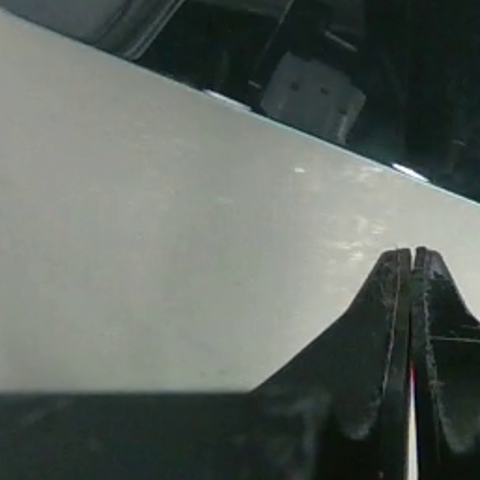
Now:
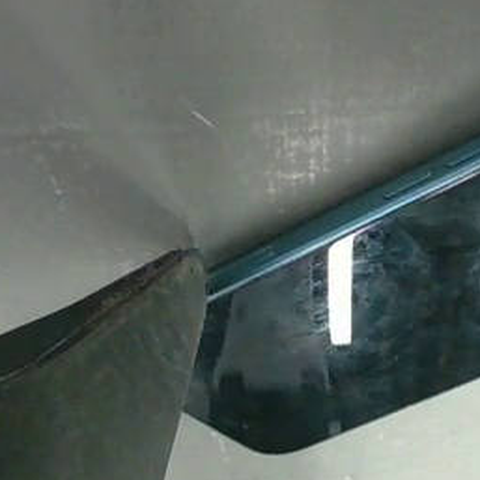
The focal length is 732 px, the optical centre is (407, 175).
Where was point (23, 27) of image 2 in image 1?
out of view
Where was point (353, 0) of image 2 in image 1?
out of view
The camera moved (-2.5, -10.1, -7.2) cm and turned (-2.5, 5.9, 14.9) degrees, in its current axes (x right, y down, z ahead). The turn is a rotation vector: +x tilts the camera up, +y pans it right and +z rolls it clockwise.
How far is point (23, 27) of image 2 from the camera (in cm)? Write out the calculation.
Match in image 1: out of view, so can't triangulate
Estimated depth ≈ 11.2 cm
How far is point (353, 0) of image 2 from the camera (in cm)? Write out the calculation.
Match in image 1: out of view, so can't triangulate
Estimated depth ≈ 11.9 cm
